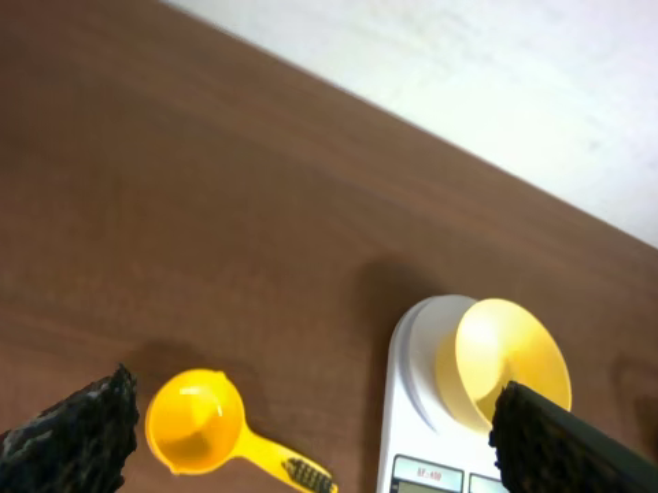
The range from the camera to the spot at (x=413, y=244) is 50 centimetres.
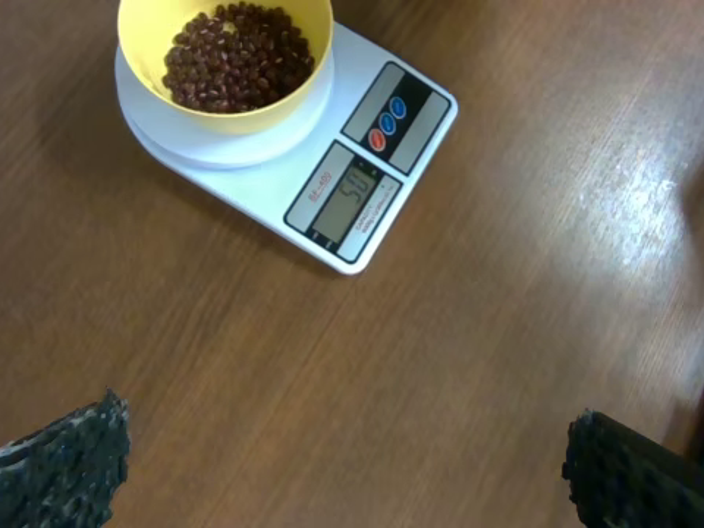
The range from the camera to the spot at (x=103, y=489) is 9 centimetres.
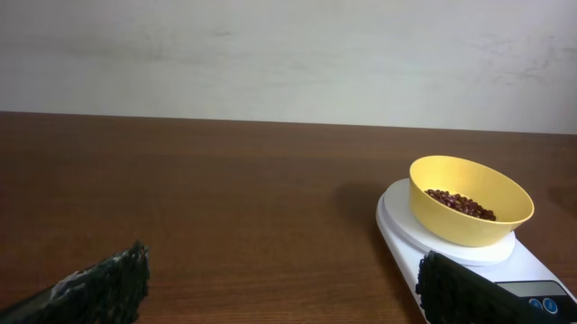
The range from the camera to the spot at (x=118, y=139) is 51 centimetres.
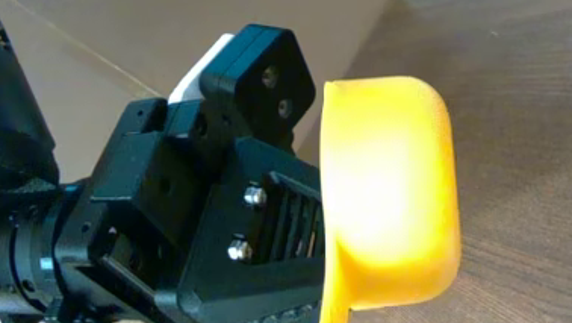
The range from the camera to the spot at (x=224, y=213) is 17 centimetres.
